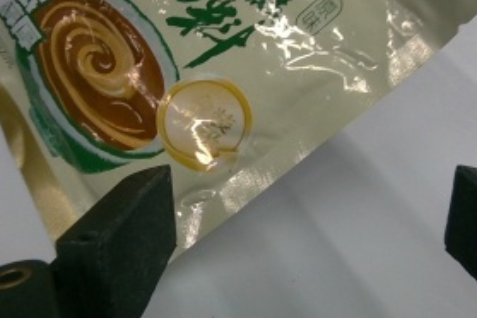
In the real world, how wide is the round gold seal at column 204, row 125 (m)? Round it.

0.03

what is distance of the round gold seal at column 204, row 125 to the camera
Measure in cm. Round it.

12

